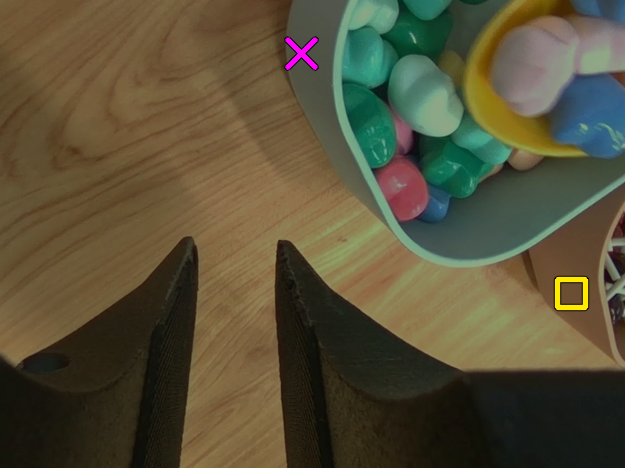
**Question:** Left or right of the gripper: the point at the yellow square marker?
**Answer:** right

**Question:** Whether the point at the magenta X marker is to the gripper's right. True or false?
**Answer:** true

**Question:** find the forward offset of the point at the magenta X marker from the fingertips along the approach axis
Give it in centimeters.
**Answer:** 4.1 centimetres

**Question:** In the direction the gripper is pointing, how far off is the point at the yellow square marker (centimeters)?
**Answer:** 2.0 centimetres

